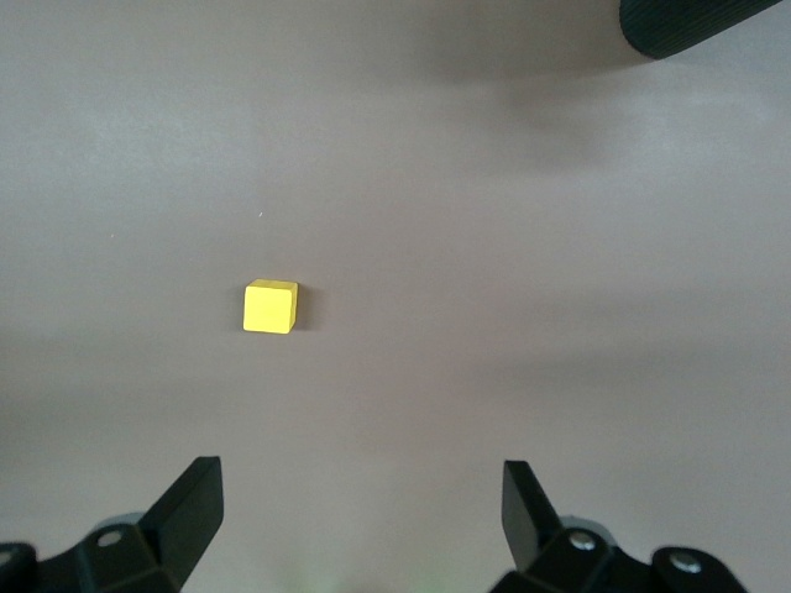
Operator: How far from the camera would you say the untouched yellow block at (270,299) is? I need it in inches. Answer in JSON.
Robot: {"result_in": 20.4}
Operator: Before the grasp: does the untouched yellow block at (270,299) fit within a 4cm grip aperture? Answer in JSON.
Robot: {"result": false}
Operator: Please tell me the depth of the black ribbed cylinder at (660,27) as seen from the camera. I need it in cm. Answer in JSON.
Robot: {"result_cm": 45.7}
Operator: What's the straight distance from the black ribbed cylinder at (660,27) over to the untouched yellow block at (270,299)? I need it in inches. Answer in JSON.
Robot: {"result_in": 18.7}
